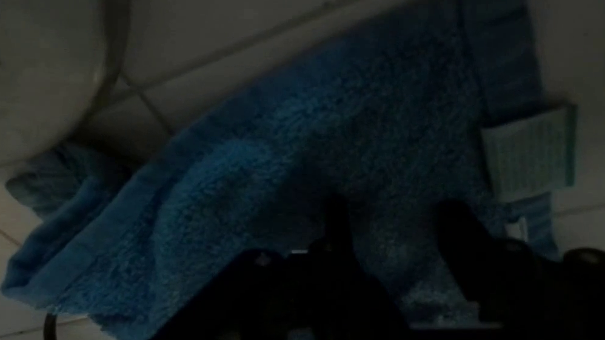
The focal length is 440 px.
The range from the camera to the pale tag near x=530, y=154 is 14.1 cm.
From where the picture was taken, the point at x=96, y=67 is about 12.0 cm away.
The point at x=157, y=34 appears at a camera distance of 13.3 cm.
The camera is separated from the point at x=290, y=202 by 15.3 cm.
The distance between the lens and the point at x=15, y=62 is 11.7 cm.
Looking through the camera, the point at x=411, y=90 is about 13.2 cm away.
